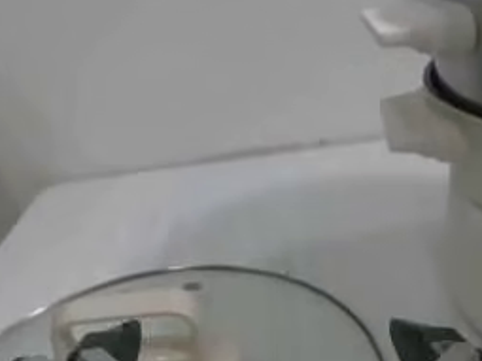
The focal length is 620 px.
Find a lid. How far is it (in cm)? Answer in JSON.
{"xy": [263, 327], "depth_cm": 41.3}
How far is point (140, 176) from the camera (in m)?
0.71
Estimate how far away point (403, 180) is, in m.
0.60
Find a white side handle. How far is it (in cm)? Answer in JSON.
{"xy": [424, 23], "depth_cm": 30.1}
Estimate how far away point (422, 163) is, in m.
0.62
